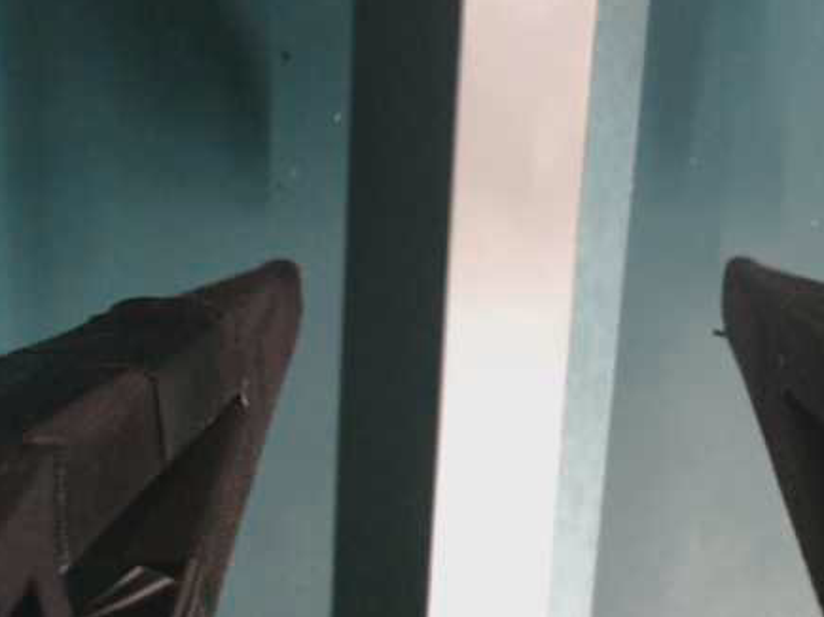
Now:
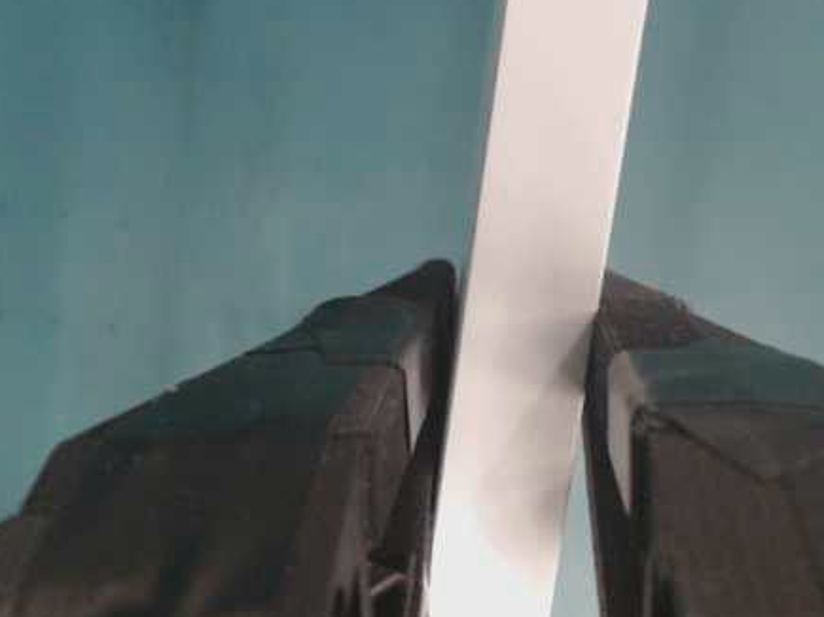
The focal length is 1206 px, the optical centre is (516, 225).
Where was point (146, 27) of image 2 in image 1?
out of view
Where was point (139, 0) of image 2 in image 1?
out of view
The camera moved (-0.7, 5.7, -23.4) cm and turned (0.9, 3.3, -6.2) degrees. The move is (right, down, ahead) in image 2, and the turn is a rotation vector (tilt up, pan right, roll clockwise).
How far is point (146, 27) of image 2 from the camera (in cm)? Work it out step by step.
Match in image 1: out of view, so can't triangulate
Depth by eye ≈ 34.9 cm
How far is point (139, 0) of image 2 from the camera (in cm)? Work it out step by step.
Match in image 1: out of view, so can't triangulate
Depth by eye ≈ 34.8 cm
